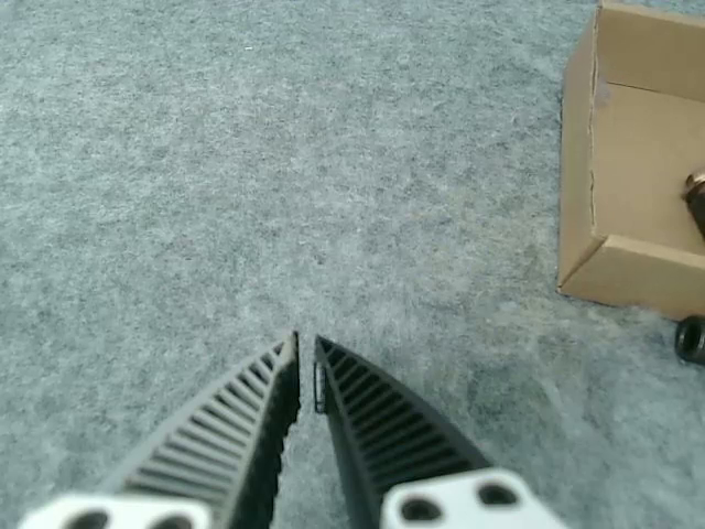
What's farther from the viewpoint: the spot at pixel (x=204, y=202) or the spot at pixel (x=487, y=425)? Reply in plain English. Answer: The spot at pixel (x=204, y=202) is further away.
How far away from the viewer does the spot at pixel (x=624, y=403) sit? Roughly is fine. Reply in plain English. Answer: Roughly 8 in from the viewpoint.
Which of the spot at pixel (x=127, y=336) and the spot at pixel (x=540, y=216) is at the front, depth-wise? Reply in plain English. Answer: The spot at pixel (x=127, y=336) is closer.
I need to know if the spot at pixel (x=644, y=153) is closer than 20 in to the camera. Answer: Yes
